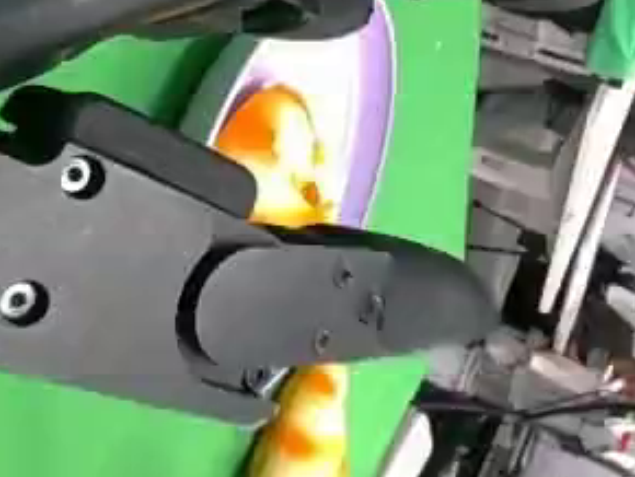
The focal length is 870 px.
Operator: what's the gap in depth from the surface at [169, 60] to the surface at [533, 458]
(in cm)
Robot: 281 cm
Operator: Does the camera see the plate at [368, 77] from a shorter distance than the surface at [101, 57]? Reply YES or NO.
Robot: NO
Operator: Tell me the distance from the camera to the surface at [631, 460]. (in cm)
Robot: 283 cm
Operator: Estimate the true distance between the plate at [368, 77] and the surface at [631, 460]. (in cm)
Robot: 272 cm
Operator: How far would I have to move to get from the surface at [101, 57] to the surface at [533, 458] in a straight line? (in cm)
Robot: 309 cm
Operator: What's farther from the viewpoint: the surface at [633, 18] or the surface at [612, 419]?
Robot: the surface at [612, 419]
Operator: For this image, determine the depth of the surface at [537, 392]. (in cm)
Robot: 310 cm
